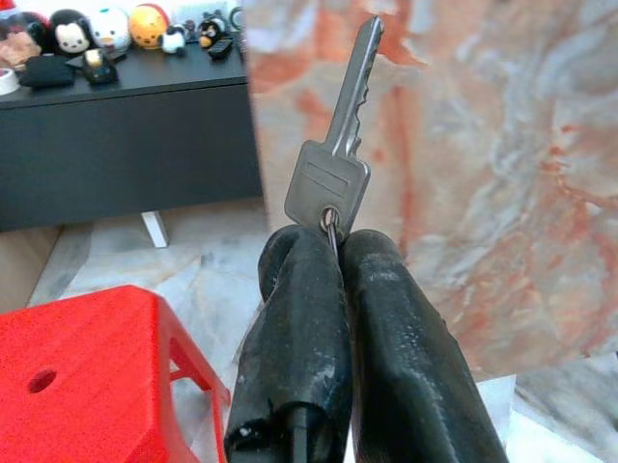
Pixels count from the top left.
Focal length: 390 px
Which is the far one, the silver key at <336, 147> or the spot at <154, 239>?
The spot at <154, 239>.

Please tell me the depth of the spot at <161, 311> as seen from the camera.
Approx. 21.7 inches.

If I'm looking through this camera, how far away is the spot at <177, 247>?
Approx. 48.9 inches.

How far does the spot at <570, 144> sit from the spot at <534, 151>?
Approx. 1.5 inches.

How far does the camera sit from the spot at <390, 329>?
Approx. 2.4 inches.

Checking: how far is the spot at <534, 151> from my camera right now?
Approx. 15.2 inches.

